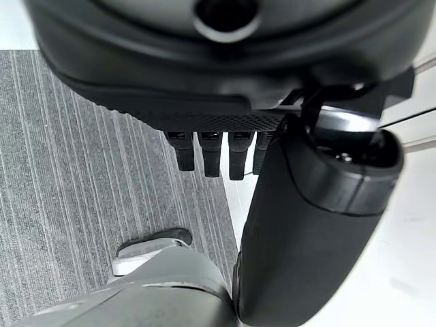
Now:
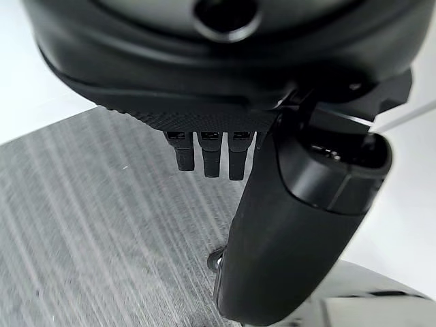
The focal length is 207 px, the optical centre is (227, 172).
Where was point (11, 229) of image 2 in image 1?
out of view
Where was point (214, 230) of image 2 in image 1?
[135, 217]
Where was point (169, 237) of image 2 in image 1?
[81, 215]
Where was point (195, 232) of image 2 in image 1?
[113, 215]
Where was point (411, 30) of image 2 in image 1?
on the gripper
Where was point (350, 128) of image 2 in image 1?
on the gripper
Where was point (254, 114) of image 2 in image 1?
on the gripper
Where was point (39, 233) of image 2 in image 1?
out of view
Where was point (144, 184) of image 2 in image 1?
[65, 151]
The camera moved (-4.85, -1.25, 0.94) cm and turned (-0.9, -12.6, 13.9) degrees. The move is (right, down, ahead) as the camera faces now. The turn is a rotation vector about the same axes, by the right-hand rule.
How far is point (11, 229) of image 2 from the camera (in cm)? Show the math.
In image 1: out of view, so can't triangulate
Depth ≈ 53.9 cm
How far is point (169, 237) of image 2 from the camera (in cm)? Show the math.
In image 1: (81, 215)
Lens distortion: small
Corrected for the turn = (81, 215) rotated by (0.9, 12.6, -13.9) degrees = (153, 232)
Parallax in x = 153 - 169 = -16 px
Pixels from centre = 153 - 227 = -74 px
Depth = (focal length × move right - pixels from centre × move ahead) / parallax = (207 × (-4.85) - (-74) × 0.94) / (-16) = (-1003.95 - (-69.56)) / (-16) = -934.39 / (-16) = 58.4 cm
